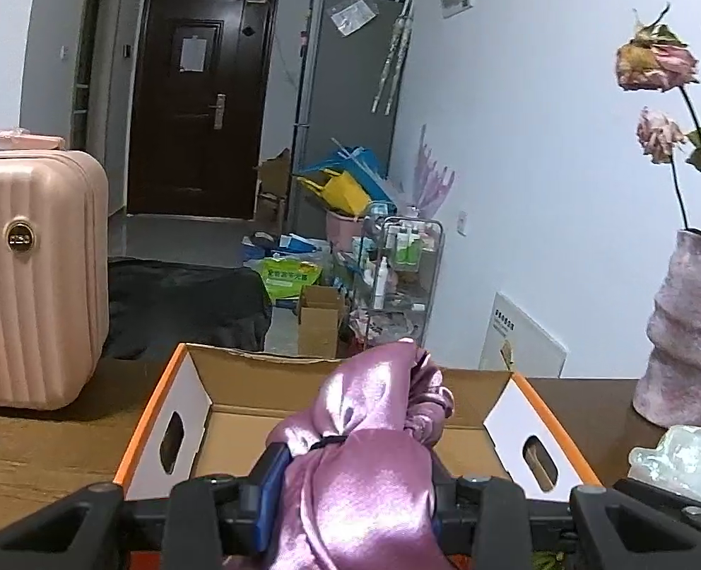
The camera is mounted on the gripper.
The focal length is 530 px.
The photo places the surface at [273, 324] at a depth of 2.56 m.
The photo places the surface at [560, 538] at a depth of 0.09 m.
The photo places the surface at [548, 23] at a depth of 1.33 m.
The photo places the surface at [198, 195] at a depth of 4.64 m.
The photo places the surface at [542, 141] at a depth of 1.38 m.
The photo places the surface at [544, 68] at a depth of 1.37 m.
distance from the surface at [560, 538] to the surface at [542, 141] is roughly 1.45 m
